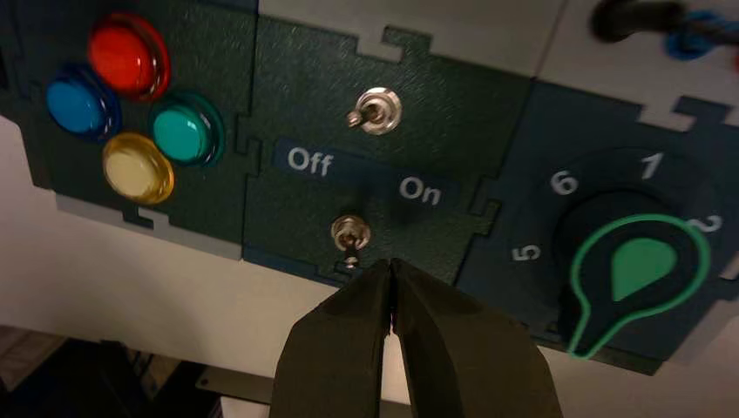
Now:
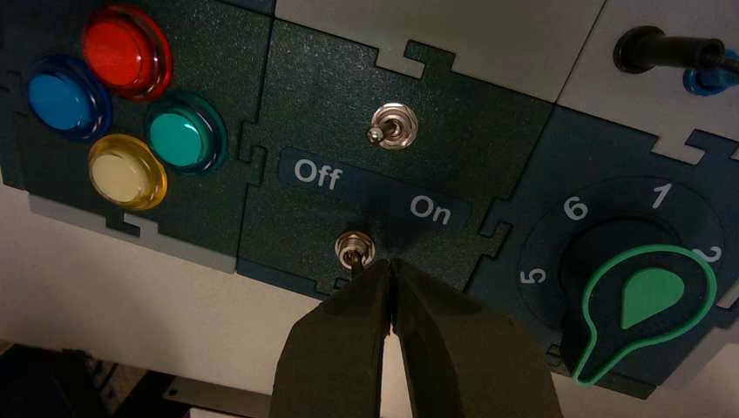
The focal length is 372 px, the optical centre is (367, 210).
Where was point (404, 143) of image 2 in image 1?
[388, 126]
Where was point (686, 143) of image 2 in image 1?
[673, 111]
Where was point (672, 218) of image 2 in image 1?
[664, 188]
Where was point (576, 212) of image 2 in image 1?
[565, 186]
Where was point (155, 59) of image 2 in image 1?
[154, 62]
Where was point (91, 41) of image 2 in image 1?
[96, 49]
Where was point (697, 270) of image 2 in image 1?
[687, 238]
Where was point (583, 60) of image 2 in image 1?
[559, 33]
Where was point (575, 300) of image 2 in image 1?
[565, 274]
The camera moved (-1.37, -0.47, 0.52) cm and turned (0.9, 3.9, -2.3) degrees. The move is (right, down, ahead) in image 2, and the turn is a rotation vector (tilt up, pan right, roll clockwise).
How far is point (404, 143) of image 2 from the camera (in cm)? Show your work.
Match in image 1: (388, 126)
Lens distortion: small
Corrected for the turn = (388, 126) rotated by (-0.9, -3.9, 2.3) degrees = (366, 133)
Parallax in x = 366 - 404 = -38 px
Pixels from centre = 366 - 367 = -1 px
Depth = (focal length * move right - pixels from centre * move ahead) / parallax = (372 * (-1.37) - (-1) * 0.52) / (-38) = (-509.64 - (-0.52)) / (-38) = -509.12 / (-38) = 13.4 cm
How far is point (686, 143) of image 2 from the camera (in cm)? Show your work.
Match in image 1: (673, 111)
Lens distortion: small
Corrected for the turn = (673, 111) rotated by (-0.9, -3.9, 2.3) degrees = (635, 133)
Parallax in x = 635 - 686 = -51 px
Pixels from centre = 635 - 367 = 268 px
Depth = (focal length * move right - pixels from centre * move ahead) / parallax = (372 * (-1.37) - 268 * 0.52) / (-51) = (-509.64 - 139.36) / (-51) = -649 / (-51) = 12.7 cm
